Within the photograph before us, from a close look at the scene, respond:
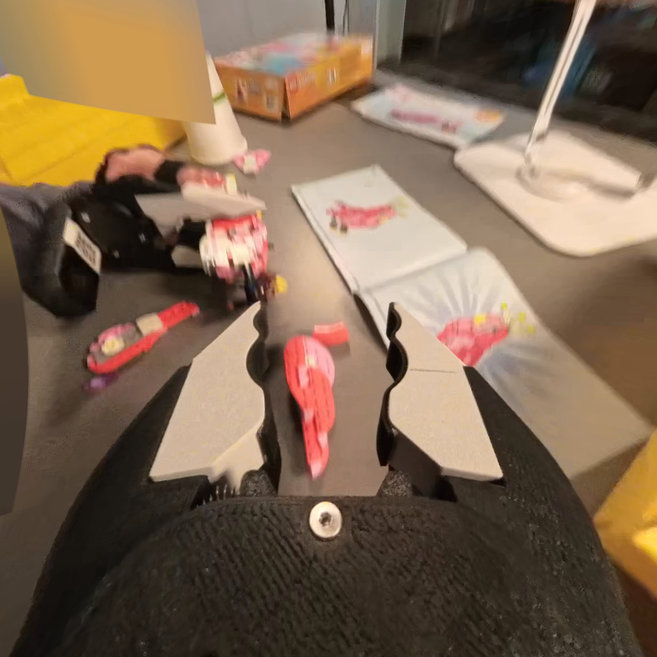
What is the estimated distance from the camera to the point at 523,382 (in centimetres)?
20.0

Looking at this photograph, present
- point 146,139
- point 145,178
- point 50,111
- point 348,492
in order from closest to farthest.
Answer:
point 348,492 → point 145,178 → point 50,111 → point 146,139

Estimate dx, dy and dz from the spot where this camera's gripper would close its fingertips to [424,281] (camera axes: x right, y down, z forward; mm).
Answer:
(84, -28, 89)

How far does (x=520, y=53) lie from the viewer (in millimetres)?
2743

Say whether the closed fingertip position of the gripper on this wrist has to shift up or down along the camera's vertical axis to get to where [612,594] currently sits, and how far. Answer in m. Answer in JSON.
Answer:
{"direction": "down", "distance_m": 0.056}

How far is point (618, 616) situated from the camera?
42 mm

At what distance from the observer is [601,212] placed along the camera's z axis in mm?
291

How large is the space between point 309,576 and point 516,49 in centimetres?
441.4

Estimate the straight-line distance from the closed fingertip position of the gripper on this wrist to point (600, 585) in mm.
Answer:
130

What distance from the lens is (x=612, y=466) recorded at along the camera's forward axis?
0.547ft

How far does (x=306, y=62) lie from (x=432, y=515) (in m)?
0.66

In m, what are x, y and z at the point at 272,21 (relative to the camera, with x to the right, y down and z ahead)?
(-0.493, -2.722, 2.443)

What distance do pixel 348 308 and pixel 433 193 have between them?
207mm

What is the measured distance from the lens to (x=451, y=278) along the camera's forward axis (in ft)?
0.79

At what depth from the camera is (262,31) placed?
2.44m

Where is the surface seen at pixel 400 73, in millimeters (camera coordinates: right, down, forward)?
(713, -2512, 2717)

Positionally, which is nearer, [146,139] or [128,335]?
[128,335]

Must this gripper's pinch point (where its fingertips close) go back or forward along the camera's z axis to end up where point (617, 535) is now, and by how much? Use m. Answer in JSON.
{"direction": "back", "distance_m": 0.034}

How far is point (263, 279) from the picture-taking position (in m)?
0.21

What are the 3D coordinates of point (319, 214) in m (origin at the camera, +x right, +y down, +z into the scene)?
(-0.011, -0.137, 0.331)

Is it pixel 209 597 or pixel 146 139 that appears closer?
pixel 209 597

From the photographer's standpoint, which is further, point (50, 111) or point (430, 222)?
point (50, 111)

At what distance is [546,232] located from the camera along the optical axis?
28.1 cm

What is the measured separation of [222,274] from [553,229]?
327 millimetres

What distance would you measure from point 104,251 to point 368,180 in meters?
0.31

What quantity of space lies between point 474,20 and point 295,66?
4.06 m

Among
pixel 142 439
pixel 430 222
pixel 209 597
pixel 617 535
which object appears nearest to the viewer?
pixel 209 597
